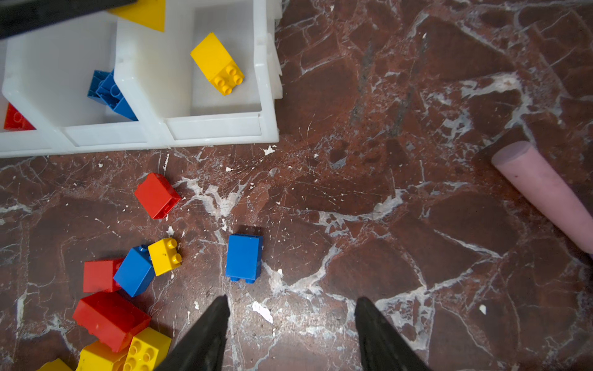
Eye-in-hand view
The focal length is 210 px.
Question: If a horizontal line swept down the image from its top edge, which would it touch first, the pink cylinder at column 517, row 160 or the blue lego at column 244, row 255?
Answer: The pink cylinder

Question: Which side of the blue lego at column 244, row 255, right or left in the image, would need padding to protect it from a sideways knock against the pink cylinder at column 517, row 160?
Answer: Right

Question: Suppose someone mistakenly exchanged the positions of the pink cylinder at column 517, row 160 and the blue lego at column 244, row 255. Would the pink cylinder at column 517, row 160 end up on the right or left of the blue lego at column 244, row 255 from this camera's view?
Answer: Left

